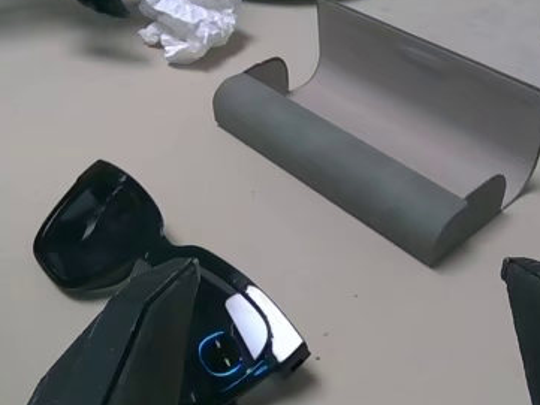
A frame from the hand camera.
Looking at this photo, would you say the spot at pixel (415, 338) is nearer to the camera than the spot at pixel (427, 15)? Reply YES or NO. YES
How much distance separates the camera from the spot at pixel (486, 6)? around 47.3 centimeters
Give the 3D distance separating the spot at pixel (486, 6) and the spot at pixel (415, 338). around 34.9 centimeters
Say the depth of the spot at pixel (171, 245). around 24.1 centimeters
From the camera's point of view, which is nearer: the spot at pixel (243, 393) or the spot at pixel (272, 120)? the spot at pixel (243, 393)
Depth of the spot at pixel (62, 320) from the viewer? around 22.4 centimeters
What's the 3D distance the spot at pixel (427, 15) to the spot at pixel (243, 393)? around 35.7 centimeters
